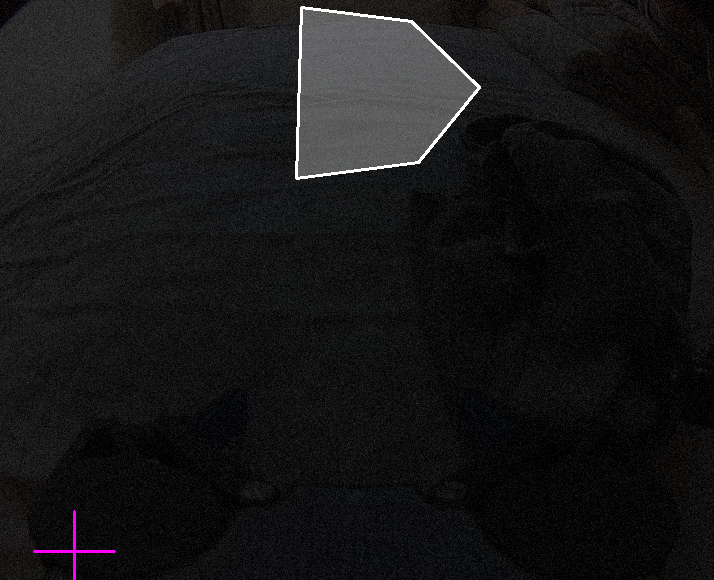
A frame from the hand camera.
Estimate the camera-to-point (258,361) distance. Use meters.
About 0.161 metres.

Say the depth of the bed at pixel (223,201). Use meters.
About 0.236 metres.

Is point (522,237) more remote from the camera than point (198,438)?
Yes.

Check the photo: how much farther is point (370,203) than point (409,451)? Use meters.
About 0.095 metres.

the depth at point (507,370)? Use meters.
About 0.154 metres.

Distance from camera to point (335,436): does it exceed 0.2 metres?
No.

